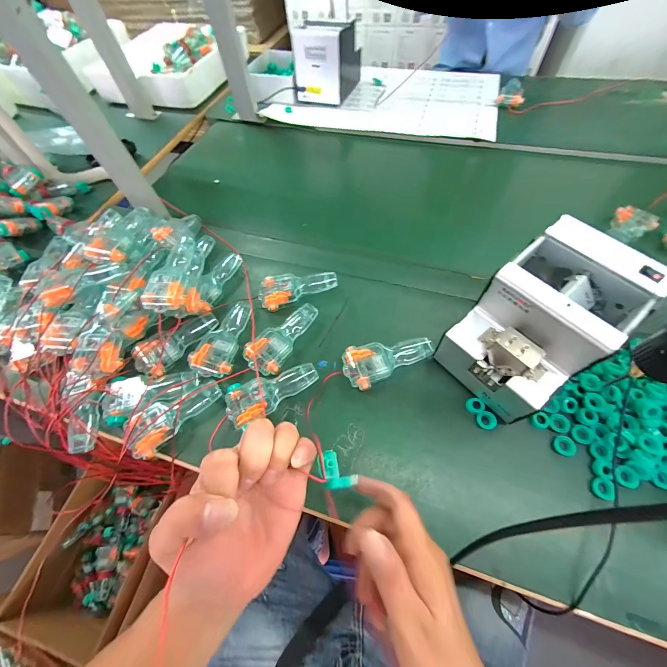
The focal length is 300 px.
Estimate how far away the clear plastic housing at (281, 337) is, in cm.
44.5
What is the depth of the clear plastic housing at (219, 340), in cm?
44.8
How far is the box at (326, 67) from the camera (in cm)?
79.6
